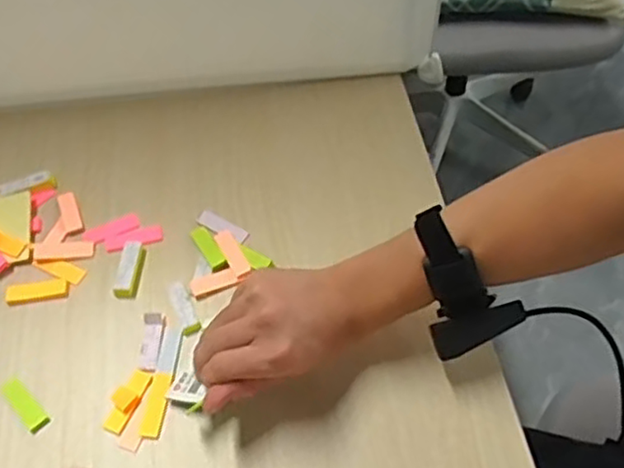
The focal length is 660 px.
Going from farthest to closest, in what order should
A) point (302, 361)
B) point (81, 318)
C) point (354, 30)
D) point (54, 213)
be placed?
point (354, 30)
point (54, 213)
point (81, 318)
point (302, 361)

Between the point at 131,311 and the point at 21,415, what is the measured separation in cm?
11.3

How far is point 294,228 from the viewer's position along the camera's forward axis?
0.613 meters

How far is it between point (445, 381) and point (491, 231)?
0.438ft

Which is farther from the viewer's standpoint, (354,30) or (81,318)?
(354,30)

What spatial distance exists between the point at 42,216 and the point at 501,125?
1132 millimetres

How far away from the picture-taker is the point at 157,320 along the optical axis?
55.3 centimetres

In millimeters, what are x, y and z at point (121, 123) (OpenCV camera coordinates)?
(-199, -116, 693)

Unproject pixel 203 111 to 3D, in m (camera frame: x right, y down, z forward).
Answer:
(-0.114, -0.129, 0.696)

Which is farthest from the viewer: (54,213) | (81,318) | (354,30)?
(354,30)

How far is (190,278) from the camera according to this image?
1.896 ft

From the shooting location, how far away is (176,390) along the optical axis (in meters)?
0.513

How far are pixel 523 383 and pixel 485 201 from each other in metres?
0.932

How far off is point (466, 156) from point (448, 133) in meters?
0.069

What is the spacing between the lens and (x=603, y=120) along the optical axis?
1617mm

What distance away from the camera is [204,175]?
0.651 meters

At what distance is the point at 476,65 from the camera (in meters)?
1.154

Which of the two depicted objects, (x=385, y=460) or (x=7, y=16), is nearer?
(x=385, y=460)

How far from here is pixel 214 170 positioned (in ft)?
2.146

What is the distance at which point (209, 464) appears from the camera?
490 mm

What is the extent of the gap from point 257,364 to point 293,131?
305mm

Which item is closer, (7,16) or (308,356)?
(308,356)

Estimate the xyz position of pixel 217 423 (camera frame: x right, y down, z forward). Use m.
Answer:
(-0.073, 0.146, 0.508)
